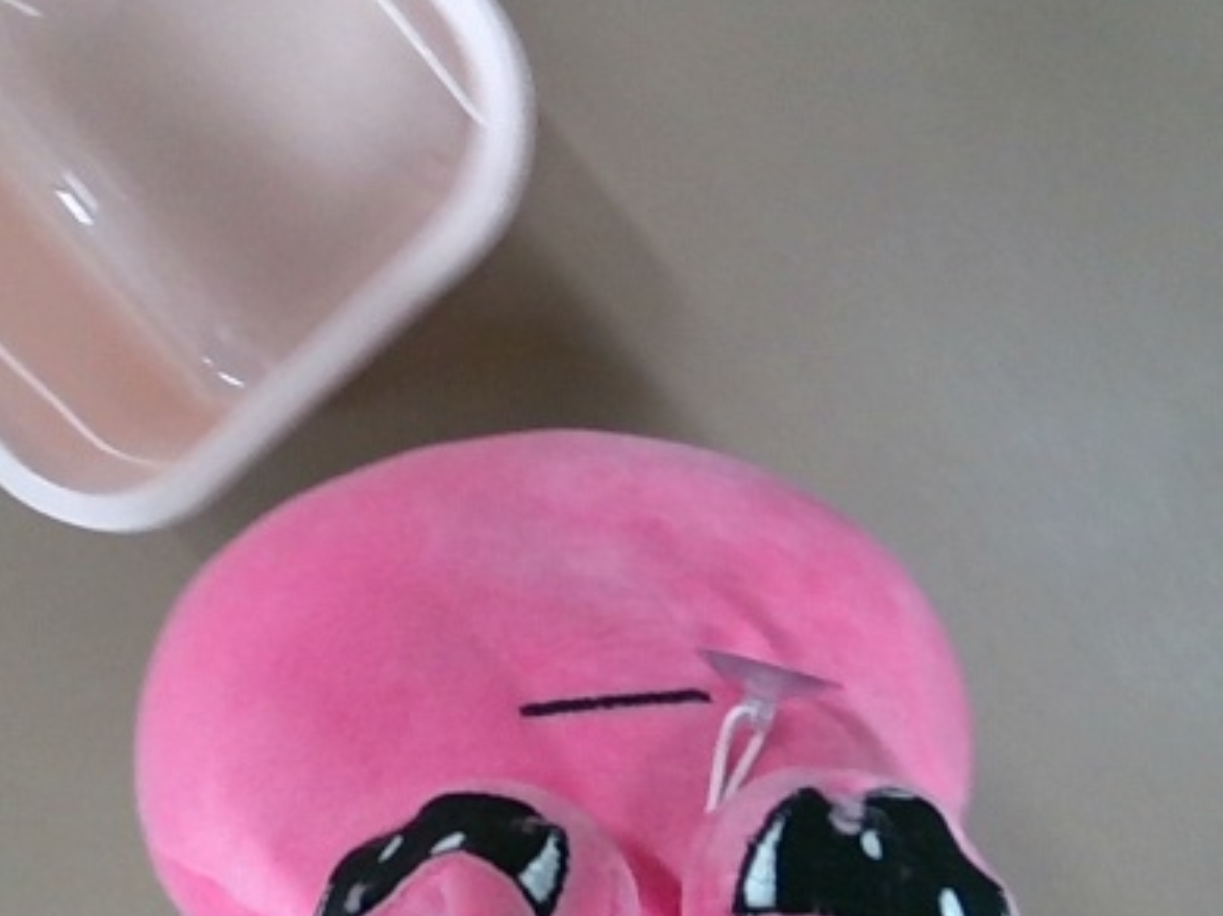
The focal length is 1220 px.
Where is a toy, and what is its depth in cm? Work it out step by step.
Pixel: (592, 695)
Edge pixels: (139, 723), (962, 818)
Size in pixels = √((962 − 139)² + (818 − 723)²) = 828 px
Physical size ≈ 15.7 cm
Distance from the camera = focal length × physical size / size in pixels = 1220 × 15.7 / 828 = 23.1 cm
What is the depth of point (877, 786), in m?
0.190
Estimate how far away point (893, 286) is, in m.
0.500
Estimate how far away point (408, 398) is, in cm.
53.7
